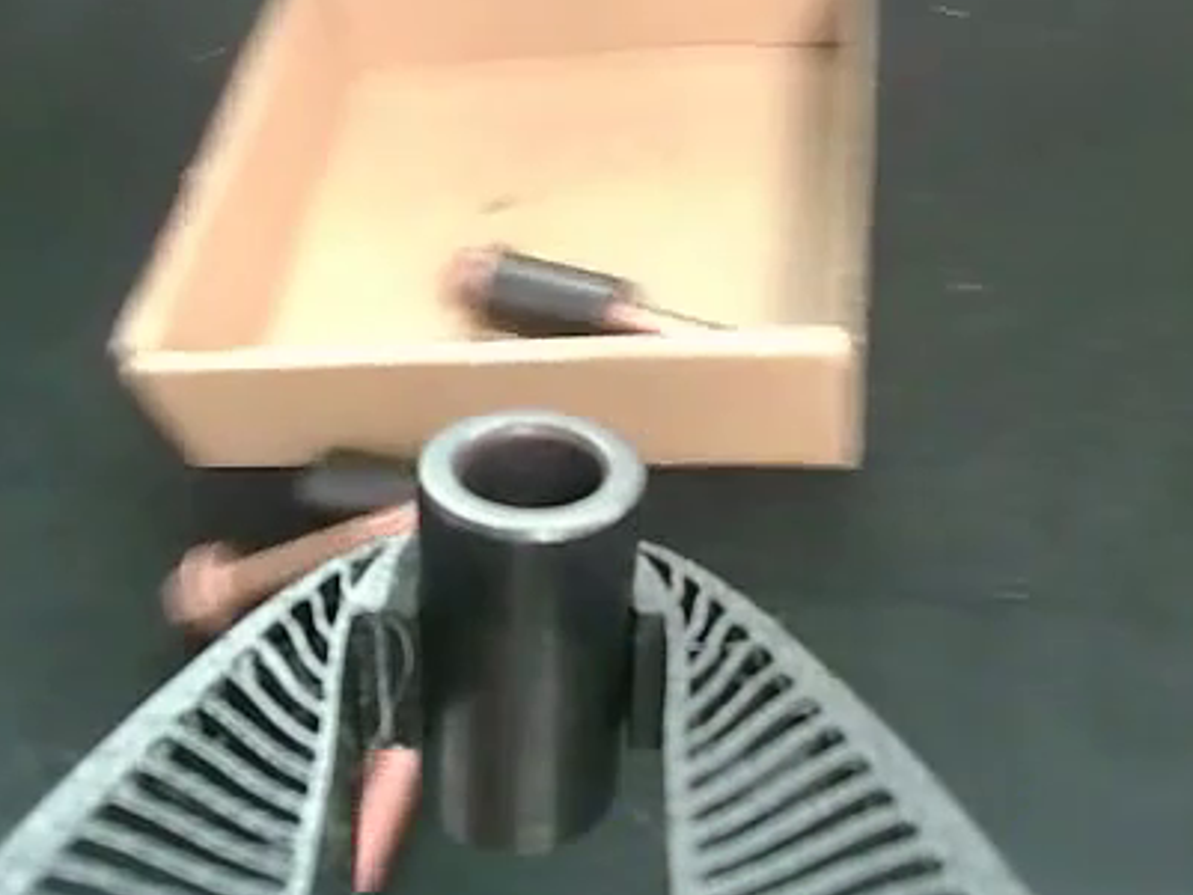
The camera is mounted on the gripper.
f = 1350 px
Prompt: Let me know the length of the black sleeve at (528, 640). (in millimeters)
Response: 41 millimeters.

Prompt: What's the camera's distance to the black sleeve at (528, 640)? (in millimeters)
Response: 115 millimeters.

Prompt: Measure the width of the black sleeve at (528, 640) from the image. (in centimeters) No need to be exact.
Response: 2 centimeters.

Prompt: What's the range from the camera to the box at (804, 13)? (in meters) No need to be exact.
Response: 0.38 meters.

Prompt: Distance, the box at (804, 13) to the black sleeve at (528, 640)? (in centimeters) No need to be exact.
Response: 30 centimeters.

